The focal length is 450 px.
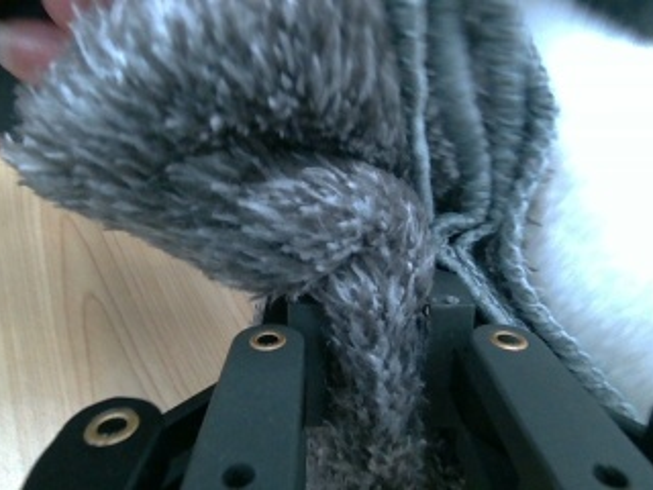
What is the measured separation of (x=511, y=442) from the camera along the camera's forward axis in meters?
0.057

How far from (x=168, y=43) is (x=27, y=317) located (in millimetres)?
170

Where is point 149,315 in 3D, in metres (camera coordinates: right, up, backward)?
(-0.073, -0.029, -0.184)

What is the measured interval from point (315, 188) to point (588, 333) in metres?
0.161

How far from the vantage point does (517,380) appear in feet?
0.206

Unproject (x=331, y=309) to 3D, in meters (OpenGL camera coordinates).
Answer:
(0.001, -0.011, -0.078)

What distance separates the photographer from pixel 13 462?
15.2 centimetres

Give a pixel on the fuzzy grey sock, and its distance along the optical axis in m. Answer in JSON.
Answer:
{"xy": [282, 174], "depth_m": 0.073}

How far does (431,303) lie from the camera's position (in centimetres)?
7.8

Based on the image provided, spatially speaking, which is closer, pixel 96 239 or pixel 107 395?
pixel 107 395

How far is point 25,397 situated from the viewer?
165mm

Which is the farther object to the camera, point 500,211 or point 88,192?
point 500,211

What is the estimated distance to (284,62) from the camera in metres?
0.066

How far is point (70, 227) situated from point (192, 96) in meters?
0.178

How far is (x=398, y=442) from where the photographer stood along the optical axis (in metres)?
0.082

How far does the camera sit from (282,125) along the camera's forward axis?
71 millimetres

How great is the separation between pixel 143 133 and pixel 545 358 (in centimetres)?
7.0

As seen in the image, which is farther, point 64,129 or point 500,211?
point 500,211
